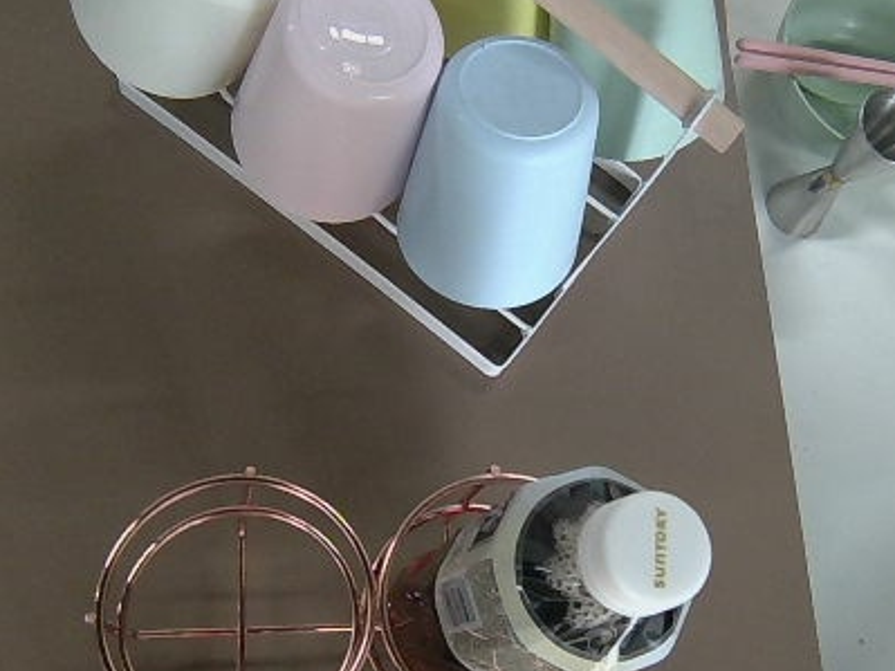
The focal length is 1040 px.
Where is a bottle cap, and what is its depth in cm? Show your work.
Location: (644, 548)
Endpoints: (582, 574), (708, 532)
Apparent size = √((708 − 582)² + (574 − 532)²) = 133 px
Physical size ≈ 3.7 cm
Depth = focal length × physical size ÷ apparent size = 1040 × 3.7 ÷ 133 = 28.9 cm
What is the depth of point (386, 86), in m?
0.352
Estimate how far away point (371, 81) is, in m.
0.350
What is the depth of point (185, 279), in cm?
48.1
